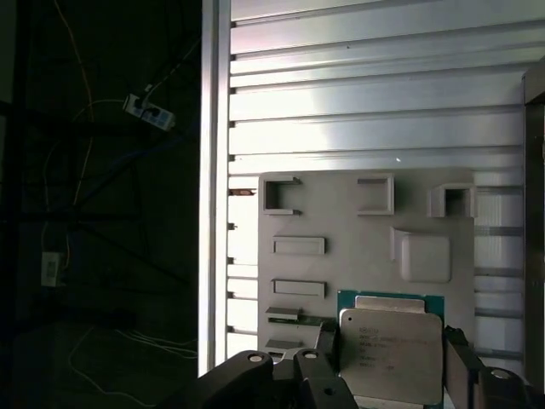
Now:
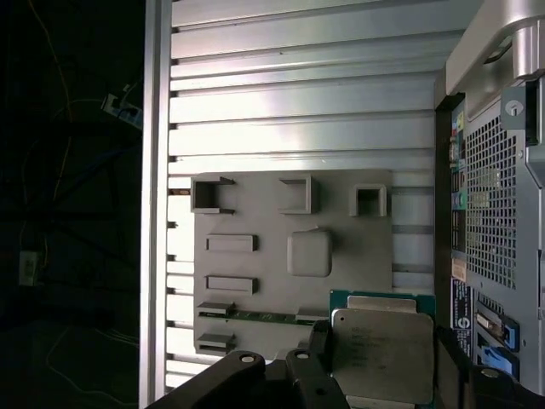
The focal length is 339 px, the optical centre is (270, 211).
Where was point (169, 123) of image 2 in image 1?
[229, 120]
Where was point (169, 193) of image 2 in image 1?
[228, 194]
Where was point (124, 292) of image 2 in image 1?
[147, 293]
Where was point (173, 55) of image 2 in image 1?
[232, 51]
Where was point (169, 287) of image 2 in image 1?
[228, 291]
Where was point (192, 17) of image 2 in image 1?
[252, 11]
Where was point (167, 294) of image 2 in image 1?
[227, 298]
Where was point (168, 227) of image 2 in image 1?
[228, 229]
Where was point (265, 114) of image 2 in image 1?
[332, 111]
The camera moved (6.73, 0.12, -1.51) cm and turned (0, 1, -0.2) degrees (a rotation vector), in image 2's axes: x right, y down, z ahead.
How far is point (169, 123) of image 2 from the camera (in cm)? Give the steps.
Same point in image 1: (229, 120)
Lens distortion: small
Without the rotation = (229, 120) rotated by (0, -1, 0.2) degrees = (223, 120)
Disparity in x = 223 − 169 = 54 px
Pixels from centre = 223 − 270 = -47 px
Depth = (focal length × move right − pixels from centre × move ahead) / disparity = (339 × 6.73 − (-47) × (-1.51)) / 54 = (2281.47 − 70.97) / 54 = 2210.5 / 54 = 40.9 cm
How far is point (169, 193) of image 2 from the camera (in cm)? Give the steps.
Same point in image 1: (228, 194)
Lens distortion: small
Without the rotation = (228, 194) rotated by (0, -1, 0.2) degrees = (222, 194)
Disparity in x = 222 − 169 = 53 px
Pixels from centre = 222 − 270 = -48 px
Depth = (focal length × move right − pixels from centre × move ahead) / disparity = (339 × 6.73 − (-48) × (-1.51)) / 53 = (2281.47 − 72.48) / 53 = 2208.99 / 53 = 41.7 cm
